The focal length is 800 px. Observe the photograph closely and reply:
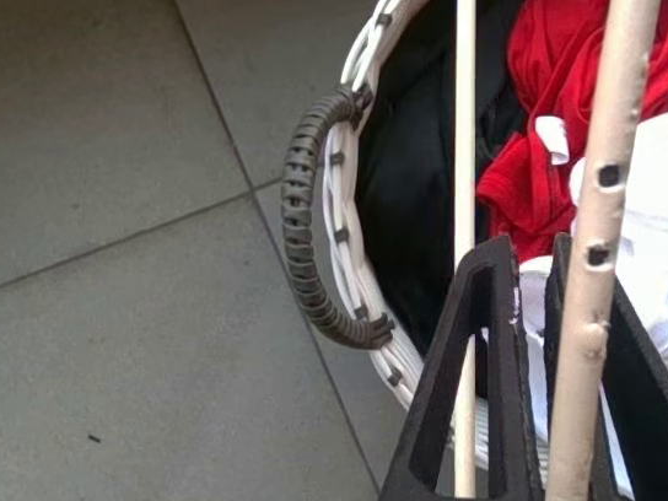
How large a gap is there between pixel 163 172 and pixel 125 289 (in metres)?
0.103

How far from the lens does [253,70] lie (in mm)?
723

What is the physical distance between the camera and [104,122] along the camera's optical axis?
70.8 cm

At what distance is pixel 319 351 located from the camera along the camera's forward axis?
2.380ft

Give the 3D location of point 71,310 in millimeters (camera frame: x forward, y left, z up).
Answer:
(703, 213, -51)

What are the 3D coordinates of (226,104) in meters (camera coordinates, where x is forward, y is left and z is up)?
(0.720, 0.089, 0.124)

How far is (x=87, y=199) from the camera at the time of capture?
2.315 feet

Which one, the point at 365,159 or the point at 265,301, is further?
the point at 265,301

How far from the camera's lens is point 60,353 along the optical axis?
0.701 metres

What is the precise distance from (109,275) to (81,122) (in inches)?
5.04

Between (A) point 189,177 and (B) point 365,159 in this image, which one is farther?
(A) point 189,177

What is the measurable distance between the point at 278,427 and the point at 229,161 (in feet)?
0.778

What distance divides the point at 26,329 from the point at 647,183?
52.8 centimetres

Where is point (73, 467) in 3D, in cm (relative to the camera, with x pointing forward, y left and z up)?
(70.1, 21.5, -18.2)

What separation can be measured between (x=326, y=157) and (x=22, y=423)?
0.427 m

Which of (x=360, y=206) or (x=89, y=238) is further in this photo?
(x=89, y=238)

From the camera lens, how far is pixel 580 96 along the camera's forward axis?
1.349 ft

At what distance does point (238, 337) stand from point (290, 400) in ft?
0.239

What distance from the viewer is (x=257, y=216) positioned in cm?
72.2

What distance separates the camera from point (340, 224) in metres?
0.409

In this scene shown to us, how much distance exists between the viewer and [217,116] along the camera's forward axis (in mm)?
719
